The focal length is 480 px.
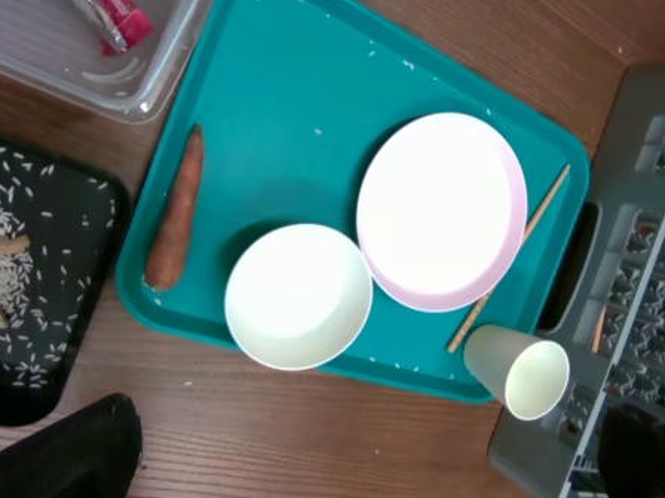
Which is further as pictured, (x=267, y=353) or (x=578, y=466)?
(x=578, y=466)

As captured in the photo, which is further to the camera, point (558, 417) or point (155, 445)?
point (558, 417)

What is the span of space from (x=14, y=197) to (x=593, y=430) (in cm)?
56.1

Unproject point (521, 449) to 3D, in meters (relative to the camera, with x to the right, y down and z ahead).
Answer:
(0.205, 0.218, 0.503)

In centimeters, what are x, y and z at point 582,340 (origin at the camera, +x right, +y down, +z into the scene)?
(25.9, 9.5, 47.7)

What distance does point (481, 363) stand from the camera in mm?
466

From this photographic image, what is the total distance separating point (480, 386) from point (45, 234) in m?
0.429

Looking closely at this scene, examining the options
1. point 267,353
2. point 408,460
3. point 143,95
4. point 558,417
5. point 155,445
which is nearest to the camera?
point 143,95

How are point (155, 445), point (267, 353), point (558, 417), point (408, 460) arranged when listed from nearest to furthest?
point (267, 353) < point (155, 445) < point (558, 417) < point (408, 460)

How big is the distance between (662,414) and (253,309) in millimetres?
575

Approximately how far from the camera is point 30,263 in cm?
36.0

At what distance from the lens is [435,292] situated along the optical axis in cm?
47.0

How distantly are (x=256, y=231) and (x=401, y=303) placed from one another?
0.147 metres

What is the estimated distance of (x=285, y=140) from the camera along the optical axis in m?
0.404

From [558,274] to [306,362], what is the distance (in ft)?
1.001

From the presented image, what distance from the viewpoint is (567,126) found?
506 mm

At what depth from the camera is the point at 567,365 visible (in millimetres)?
443

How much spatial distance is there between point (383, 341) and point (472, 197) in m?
0.167

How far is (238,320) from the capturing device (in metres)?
0.378

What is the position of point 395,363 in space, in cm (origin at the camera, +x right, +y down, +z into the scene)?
(6.4, 11.5, 47.9)

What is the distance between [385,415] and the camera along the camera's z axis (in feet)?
1.603

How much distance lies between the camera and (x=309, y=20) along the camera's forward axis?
1.295ft

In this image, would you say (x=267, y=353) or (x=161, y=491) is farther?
(x=161, y=491)
